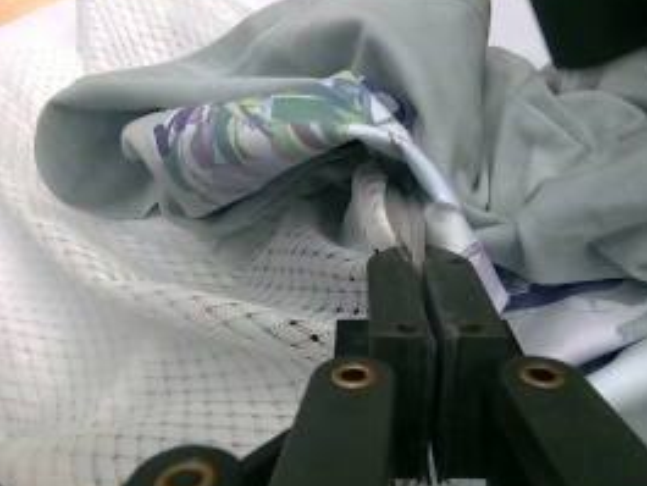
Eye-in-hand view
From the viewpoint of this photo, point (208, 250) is 20.8 centimetres away.
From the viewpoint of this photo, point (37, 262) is 22.5 centimetres away.
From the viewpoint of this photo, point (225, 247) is 20.3 centimetres away.
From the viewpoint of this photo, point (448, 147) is 14.1 centimetres away.
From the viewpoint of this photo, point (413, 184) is 13.3 centimetres away.
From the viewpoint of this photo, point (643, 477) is 5.1 centimetres away.
